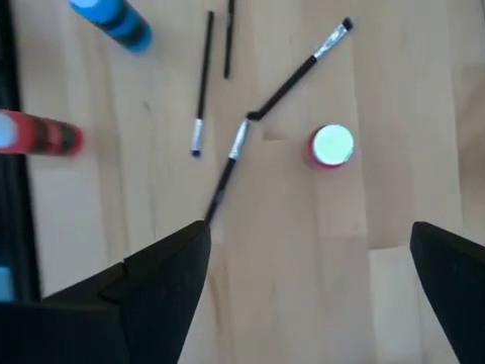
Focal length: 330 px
**Question:** Taking the gripper as zero, is the small red paint bottle @ 12,131's sideways error toward the camera's left or right?
**Answer:** left

**Question:** Would a gripper nudging the small red paint bottle @ 12,131 straight to the image's closest side edge push it left or right?
**Answer:** left

